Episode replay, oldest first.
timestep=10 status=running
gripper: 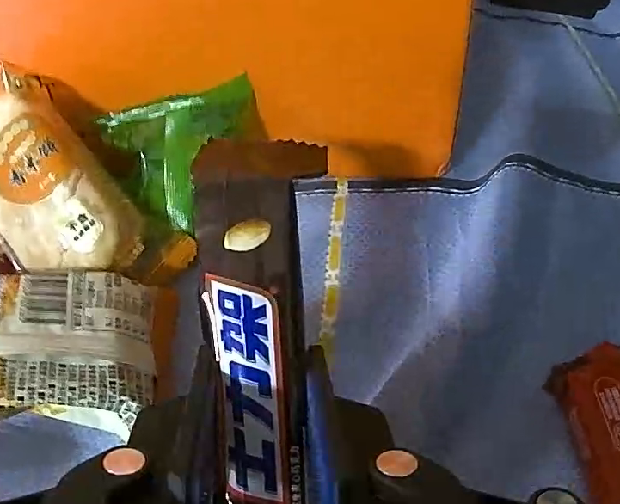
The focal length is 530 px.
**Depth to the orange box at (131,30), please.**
~160 mm

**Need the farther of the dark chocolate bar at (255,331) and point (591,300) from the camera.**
point (591,300)

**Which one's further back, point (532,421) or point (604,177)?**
point (604,177)

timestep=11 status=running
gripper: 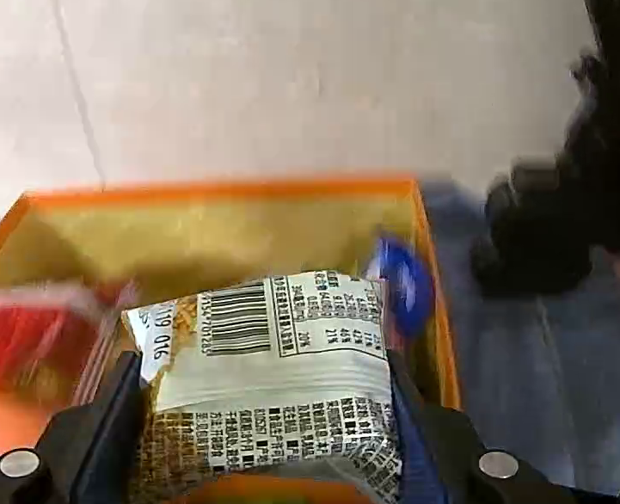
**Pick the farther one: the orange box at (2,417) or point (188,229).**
point (188,229)

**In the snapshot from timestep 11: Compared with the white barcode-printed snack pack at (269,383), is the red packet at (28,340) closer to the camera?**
no

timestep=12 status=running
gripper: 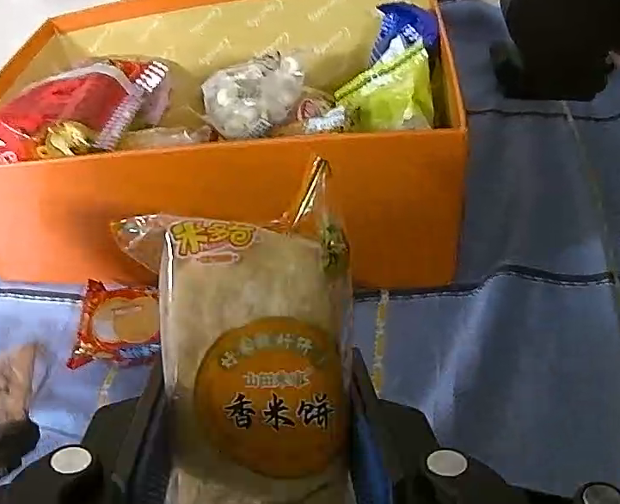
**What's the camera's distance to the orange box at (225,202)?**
~262 mm

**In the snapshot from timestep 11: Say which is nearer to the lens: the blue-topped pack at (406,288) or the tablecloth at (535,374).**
the blue-topped pack

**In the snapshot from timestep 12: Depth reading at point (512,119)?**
~392 mm

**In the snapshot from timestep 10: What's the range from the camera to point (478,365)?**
~158 mm

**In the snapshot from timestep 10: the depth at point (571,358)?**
~156 mm

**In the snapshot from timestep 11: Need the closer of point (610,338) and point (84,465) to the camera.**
point (84,465)

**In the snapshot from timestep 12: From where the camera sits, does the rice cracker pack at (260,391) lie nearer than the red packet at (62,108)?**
yes

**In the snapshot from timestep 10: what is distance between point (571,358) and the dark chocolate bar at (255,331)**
~111 mm

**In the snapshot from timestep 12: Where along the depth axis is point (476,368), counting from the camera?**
~269 mm

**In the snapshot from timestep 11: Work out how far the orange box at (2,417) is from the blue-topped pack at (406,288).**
~243 mm

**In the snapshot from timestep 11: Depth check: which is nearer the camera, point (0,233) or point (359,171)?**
point (0,233)

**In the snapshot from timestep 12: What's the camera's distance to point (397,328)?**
~294 mm

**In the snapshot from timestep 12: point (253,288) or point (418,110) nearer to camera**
point (253,288)

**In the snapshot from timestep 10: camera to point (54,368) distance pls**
~130 mm

